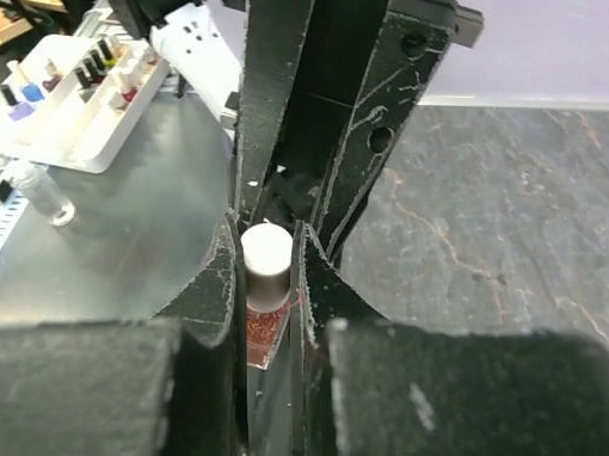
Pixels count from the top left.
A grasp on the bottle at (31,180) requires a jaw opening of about 0.040 metres.
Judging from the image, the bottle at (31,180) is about 0.114 metres long.
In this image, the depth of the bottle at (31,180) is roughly 0.601 metres.
